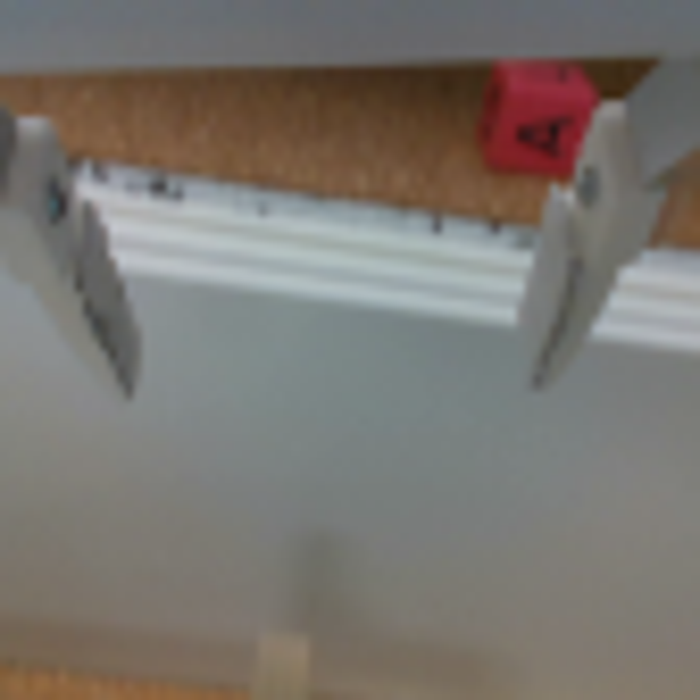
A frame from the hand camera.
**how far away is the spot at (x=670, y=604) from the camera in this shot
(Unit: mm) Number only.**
391

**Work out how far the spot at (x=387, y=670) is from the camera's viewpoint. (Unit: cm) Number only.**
42.1

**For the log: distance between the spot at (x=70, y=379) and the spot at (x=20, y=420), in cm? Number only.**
2.9

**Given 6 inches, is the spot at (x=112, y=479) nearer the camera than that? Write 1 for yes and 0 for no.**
0

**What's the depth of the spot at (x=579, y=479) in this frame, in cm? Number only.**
34.8

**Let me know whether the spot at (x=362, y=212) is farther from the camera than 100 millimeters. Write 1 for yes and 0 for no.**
1

